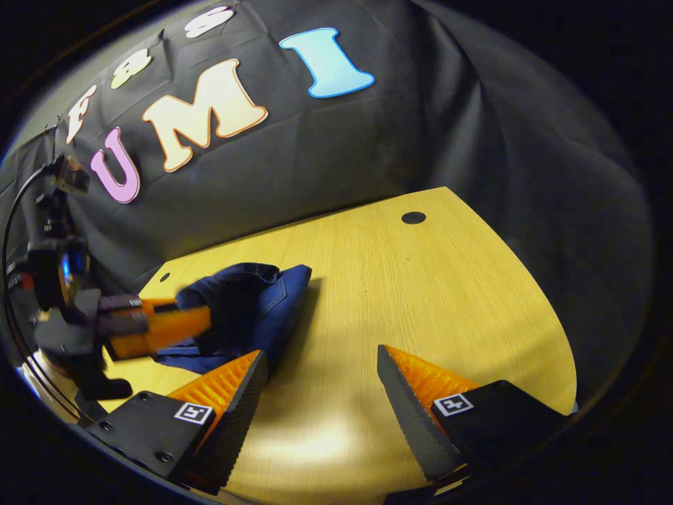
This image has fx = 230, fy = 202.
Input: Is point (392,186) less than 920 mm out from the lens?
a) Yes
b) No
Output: a) Yes
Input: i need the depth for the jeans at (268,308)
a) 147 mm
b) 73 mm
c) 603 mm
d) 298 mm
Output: d) 298 mm
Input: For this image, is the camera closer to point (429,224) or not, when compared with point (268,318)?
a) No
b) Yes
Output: a) No
